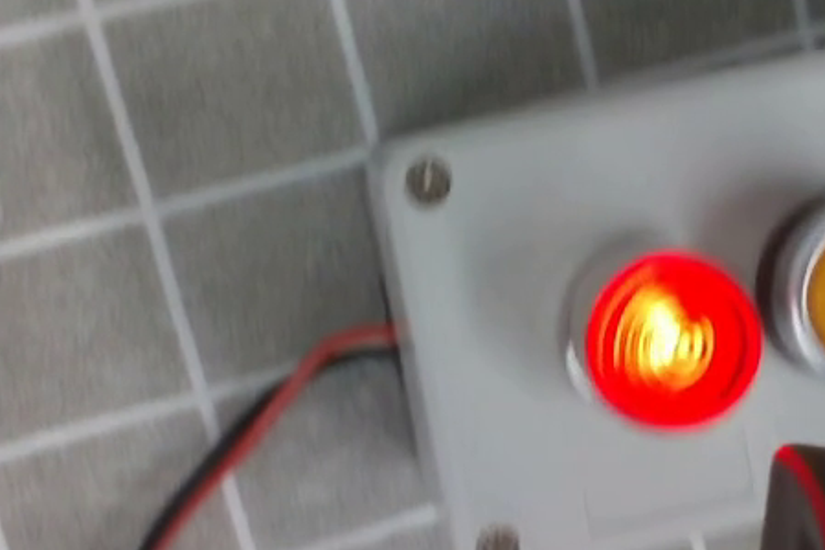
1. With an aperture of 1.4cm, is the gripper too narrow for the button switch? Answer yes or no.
Yes
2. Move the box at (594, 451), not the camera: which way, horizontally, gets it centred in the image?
Left
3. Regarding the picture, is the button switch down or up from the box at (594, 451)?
Up
